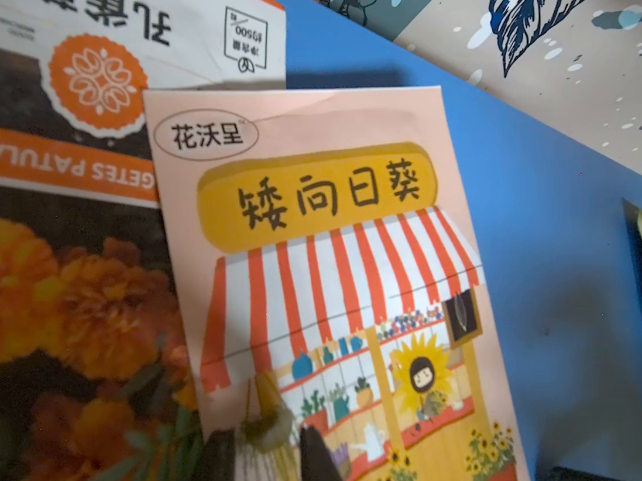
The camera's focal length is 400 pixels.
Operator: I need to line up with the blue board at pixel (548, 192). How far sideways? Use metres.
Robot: 0.149 m right.
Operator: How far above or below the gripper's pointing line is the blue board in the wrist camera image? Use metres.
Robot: 0.007 m up.
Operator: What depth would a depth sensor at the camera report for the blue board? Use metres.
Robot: 0.207 m.
